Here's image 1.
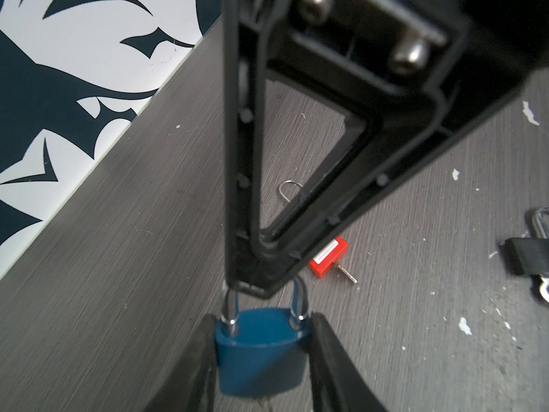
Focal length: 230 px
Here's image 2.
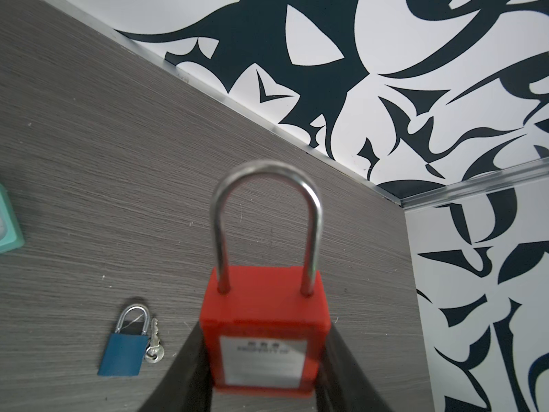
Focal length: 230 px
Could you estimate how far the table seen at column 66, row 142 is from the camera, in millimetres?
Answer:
252 mm
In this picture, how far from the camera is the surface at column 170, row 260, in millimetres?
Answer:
293 mm
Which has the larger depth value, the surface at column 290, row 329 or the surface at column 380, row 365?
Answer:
The surface at column 380, row 365
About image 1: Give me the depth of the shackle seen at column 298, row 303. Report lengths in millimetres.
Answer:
90 mm
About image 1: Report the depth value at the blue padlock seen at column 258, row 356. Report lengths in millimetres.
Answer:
87 mm
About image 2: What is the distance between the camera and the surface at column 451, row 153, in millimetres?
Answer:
575 mm
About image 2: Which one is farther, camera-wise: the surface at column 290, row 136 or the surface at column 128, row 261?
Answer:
The surface at column 290, row 136
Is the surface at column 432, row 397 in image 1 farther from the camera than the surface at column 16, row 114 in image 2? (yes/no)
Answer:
No
